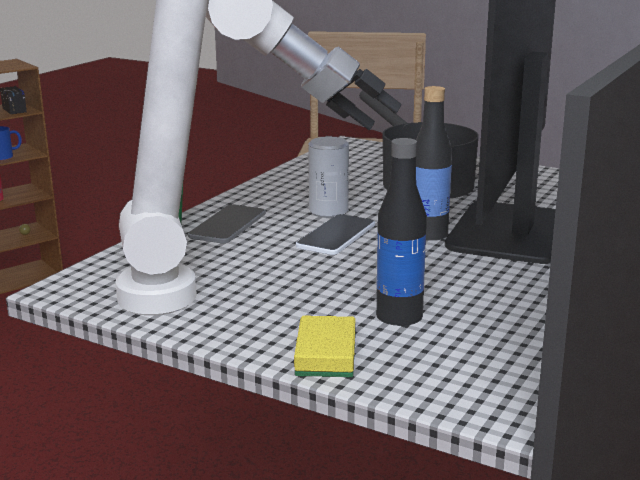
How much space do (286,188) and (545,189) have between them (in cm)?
46.3

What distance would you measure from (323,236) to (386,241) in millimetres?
306

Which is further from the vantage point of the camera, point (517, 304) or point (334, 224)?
point (334, 224)

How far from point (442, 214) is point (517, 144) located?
0.503ft

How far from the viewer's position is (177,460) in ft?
7.679

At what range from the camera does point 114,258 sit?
1.368 metres

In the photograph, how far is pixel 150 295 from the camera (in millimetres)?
1176

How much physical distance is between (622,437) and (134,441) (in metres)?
1.504

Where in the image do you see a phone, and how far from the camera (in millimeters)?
(227,224), 1472 millimeters

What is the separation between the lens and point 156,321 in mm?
1175

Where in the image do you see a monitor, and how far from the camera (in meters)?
(511, 137), 1.313 meters

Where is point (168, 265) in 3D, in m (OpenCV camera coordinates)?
(-0.193, 0.033, 1.176)

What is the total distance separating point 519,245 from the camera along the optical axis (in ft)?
4.517

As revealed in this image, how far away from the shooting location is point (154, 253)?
1.165 meters

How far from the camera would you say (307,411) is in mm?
2548

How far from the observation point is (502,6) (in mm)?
1124

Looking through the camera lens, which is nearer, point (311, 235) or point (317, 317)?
point (317, 317)

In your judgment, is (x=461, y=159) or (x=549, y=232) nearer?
(x=549, y=232)

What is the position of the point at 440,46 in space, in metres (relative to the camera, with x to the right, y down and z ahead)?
(0.616, -0.990, 4.718)
